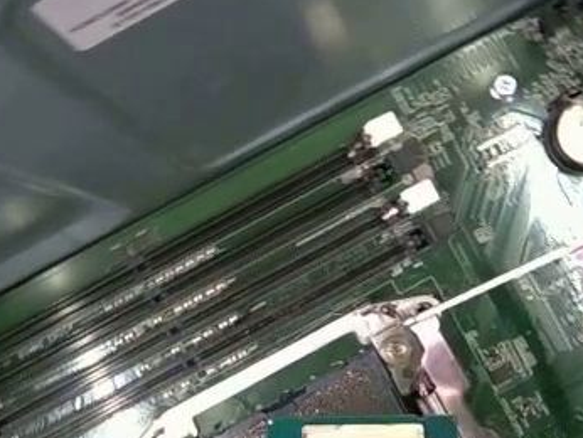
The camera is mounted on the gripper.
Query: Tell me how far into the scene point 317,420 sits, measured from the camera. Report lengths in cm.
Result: 15.4 centimetres
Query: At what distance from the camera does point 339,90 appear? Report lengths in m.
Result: 0.187 metres
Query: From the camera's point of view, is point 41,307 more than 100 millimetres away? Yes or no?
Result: yes
